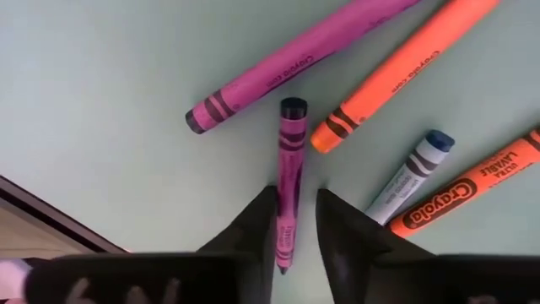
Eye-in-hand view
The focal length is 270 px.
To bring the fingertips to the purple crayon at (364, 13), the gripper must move 1.2 centimeters right, 6.4 centimeters up and 2.0 centimeters back.
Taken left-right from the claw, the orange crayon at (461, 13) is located 3.7 centimeters right.
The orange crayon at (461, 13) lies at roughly 6.7 centimeters from the camera.
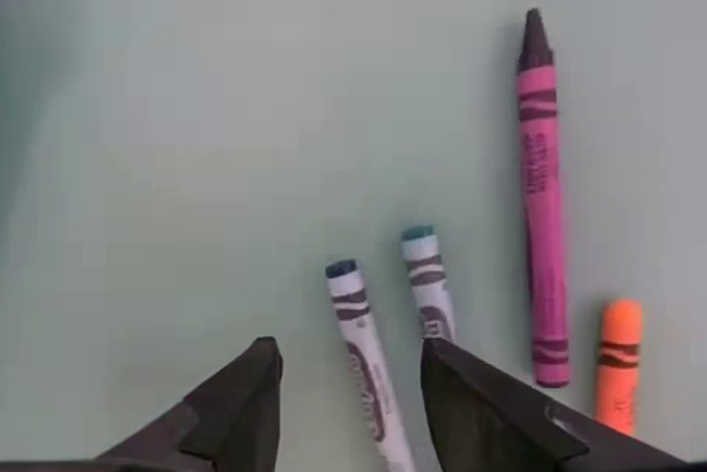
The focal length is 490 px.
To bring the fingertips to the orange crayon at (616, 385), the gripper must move 7.7 centimeters right, 2.0 centimeters down and 2.2 centimeters forward.
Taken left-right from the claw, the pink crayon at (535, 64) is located 4.5 centimeters right.
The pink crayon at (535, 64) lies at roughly 11.8 centimeters from the camera.
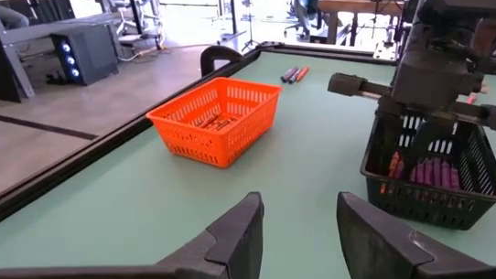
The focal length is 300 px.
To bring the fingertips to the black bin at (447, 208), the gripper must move 15.4 centimeters right, 8.6 centimeters down and 14.7 centimeters forward.
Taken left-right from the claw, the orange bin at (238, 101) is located 6.6 centimeters left.
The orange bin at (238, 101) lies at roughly 46.7 centimeters from the camera.
